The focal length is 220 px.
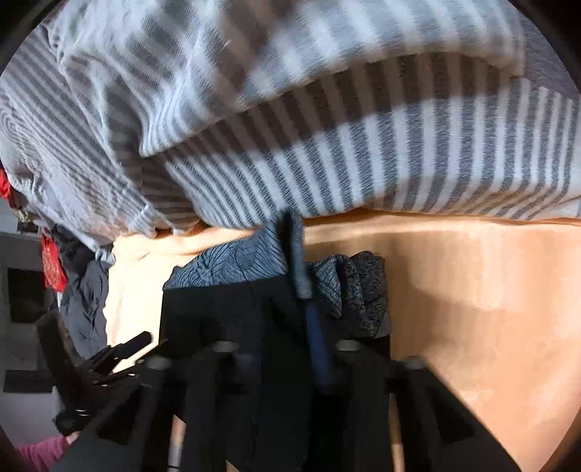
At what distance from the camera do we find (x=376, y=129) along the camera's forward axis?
0.275ft

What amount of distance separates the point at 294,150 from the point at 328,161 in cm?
1.9

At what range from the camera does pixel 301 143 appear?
0.106 m

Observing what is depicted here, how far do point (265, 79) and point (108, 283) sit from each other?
2.226 feet

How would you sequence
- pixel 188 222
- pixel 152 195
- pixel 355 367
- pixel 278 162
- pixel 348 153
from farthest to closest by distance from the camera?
pixel 188 222
pixel 152 195
pixel 278 162
pixel 348 153
pixel 355 367

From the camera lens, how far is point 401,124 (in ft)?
0.249

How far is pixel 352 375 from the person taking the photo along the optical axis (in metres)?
0.064

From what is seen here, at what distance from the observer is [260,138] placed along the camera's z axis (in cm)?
11.0

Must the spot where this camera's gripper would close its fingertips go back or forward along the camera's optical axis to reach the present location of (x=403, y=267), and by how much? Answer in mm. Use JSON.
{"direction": "forward", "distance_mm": 39}

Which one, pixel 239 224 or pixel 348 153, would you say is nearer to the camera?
pixel 348 153

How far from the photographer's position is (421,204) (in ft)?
0.397

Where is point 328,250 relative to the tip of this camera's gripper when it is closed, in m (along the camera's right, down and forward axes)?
(0.039, -0.033, 0.078)

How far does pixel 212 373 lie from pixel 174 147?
14.3 cm

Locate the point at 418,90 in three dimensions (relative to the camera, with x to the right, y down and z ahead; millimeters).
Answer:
(51, -60, 59)

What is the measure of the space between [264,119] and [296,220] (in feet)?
0.217

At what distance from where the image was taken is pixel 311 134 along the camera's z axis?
0.099 m

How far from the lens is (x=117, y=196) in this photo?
23.6 centimetres

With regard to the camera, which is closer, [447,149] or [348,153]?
[447,149]

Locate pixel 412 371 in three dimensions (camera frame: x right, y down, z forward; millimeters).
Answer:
(48, 47, 64)

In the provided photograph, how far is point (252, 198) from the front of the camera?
0.162 meters

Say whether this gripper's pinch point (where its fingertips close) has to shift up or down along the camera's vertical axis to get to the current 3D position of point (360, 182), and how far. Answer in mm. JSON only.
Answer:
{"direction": "up", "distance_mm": 71}

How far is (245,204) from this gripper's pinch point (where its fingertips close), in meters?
0.088

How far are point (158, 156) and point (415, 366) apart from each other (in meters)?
0.215

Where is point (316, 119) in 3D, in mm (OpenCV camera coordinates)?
(14, -58, 90)

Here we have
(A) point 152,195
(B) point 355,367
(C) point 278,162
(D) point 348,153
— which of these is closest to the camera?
(B) point 355,367

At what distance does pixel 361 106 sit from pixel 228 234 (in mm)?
224

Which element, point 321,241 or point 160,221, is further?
point 160,221
